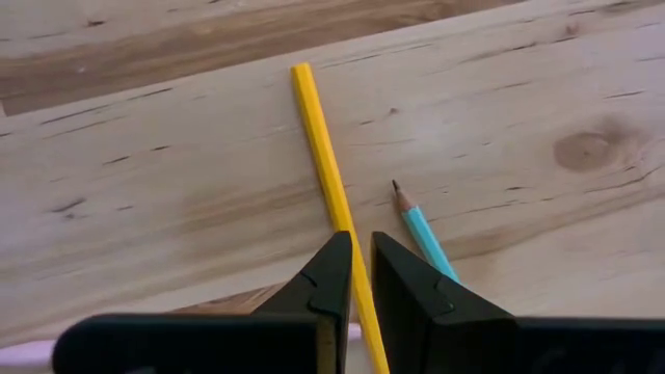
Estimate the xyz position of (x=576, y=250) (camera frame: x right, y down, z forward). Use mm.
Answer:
(108, 27, 148)

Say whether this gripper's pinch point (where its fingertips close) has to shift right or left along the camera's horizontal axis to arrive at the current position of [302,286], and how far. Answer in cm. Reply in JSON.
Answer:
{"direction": "left", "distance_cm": 1.7}

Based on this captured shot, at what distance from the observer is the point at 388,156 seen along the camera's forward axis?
0.135 metres

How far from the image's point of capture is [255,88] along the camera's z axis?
0.128 m

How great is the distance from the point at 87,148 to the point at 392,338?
0.414ft

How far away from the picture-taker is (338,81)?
5.12 inches

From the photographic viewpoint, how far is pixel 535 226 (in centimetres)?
14.5

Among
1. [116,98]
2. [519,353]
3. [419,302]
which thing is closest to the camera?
[519,353]

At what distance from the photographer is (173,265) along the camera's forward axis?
133 millimetres

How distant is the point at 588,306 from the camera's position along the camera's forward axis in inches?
6.01

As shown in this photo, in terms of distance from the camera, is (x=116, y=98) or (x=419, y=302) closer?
(x=419, y=302)

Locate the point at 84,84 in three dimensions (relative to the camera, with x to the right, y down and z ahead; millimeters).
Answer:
(-92, -38, 122)

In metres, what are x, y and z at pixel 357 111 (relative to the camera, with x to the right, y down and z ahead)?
(0.009, -0.031, 0.132)

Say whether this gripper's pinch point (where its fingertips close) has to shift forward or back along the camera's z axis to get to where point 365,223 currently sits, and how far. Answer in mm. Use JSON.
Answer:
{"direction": "forward", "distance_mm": 29}

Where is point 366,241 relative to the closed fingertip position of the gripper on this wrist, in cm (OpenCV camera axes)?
(0.3, 0.2, 3.0)

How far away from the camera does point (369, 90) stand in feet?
0.431

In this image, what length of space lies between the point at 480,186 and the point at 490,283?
0.043 m

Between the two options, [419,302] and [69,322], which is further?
[69,322]

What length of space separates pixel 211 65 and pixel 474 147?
0.108 metres

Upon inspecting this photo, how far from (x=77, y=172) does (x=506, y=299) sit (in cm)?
18.3

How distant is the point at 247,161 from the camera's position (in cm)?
13.1

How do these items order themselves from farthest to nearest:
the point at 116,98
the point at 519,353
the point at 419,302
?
1. the point at 116,98
2. the point at 419,302
3. the point at 519,353

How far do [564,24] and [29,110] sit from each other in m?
0.209

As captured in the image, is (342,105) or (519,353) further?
(342,105)

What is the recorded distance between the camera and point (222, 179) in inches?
5.15

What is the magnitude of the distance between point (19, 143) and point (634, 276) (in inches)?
10.31

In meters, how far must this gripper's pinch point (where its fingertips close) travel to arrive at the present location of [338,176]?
0.035
